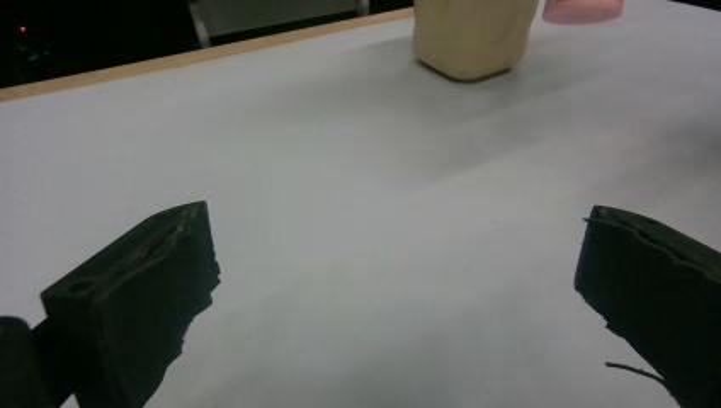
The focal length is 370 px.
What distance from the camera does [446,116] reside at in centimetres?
28.1

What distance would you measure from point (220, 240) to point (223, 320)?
4.9cm

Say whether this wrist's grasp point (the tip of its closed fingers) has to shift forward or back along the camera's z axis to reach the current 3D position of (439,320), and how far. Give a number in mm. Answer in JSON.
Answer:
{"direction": "forward", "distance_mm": 43}

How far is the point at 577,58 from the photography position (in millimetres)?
355

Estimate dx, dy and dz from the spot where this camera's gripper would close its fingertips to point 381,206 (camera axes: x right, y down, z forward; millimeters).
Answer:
(2, -6, 96)

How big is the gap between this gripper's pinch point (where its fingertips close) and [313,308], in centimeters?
6.9

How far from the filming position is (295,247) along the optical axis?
18.8 cm

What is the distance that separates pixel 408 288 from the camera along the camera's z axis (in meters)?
0.169

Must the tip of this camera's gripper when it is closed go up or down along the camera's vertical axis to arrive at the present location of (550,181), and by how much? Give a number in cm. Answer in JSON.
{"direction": "up", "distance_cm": 2.2}

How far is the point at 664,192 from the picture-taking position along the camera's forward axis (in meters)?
0.212

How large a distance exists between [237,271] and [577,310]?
0.155 meters

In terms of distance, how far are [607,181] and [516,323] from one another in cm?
12.5

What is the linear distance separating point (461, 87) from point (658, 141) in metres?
0.146

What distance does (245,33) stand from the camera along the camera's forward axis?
5.244ft

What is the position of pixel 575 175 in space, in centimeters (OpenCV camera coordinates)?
(13.2, -1.7, 22.5)

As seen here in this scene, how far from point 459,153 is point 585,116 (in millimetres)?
113

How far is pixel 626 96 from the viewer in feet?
0.978

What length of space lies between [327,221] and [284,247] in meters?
0.027

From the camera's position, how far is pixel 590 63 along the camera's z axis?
0.346 m

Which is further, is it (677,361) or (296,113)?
(296,113)

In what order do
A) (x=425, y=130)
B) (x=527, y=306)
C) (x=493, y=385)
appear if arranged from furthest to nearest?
(x=425, y=130) > (x=527, y=306) > (x=493, y=385)

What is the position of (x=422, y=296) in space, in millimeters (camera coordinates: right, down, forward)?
(28, 41, 165)

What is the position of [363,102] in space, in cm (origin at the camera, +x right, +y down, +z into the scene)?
(0.2, -8.2, 30.0)

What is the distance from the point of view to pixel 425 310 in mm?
161

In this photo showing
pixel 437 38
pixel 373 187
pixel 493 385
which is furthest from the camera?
pixel 437 38

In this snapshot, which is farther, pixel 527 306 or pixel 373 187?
pixel 373 187

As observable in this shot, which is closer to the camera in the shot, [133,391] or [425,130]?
[133,391]
